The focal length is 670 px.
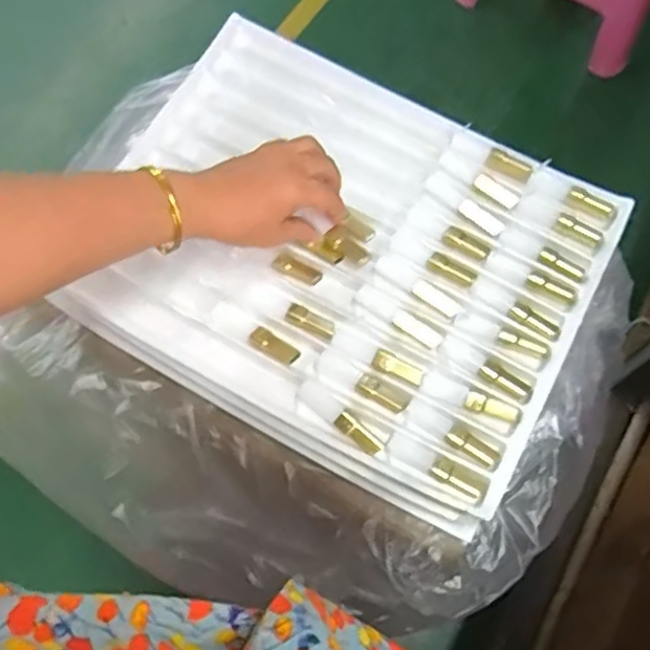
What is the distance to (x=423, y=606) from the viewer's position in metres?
0.49

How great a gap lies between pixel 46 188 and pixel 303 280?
0.23 meters

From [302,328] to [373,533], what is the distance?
16.9 cm

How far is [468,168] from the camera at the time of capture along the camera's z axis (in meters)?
0.59

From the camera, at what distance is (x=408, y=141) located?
0.59 metres

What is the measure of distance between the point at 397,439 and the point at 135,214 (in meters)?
0.24

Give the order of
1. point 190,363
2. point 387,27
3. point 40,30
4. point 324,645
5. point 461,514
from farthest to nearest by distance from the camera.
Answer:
point 40,30 → point 387,27 → point 190,363 → point 461,514 → point 324,645

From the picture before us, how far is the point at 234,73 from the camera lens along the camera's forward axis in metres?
0.63

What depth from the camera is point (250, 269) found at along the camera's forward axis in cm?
54.3

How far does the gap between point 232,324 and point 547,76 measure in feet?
3.27

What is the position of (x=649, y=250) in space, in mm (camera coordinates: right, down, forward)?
(511, -118, 1059)

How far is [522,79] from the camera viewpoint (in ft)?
4.18

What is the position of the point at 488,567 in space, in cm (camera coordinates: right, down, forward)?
(12.4, 18.5, 51.4)

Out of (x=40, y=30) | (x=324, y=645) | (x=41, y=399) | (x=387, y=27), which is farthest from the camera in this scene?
(x=40, y=30)

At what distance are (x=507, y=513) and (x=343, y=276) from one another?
22.8 centimetres

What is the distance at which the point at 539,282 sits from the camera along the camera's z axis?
1.779ft

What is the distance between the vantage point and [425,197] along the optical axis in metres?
0.57

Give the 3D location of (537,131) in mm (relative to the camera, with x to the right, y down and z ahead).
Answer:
(387, -353, 1229)

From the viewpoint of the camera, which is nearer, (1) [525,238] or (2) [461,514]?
(2) [461,514]

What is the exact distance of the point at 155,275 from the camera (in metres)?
0.56

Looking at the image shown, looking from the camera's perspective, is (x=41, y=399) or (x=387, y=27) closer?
(x=41, y=399)

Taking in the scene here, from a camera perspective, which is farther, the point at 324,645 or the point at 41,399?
the point at 41,399

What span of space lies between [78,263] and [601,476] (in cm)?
73.4
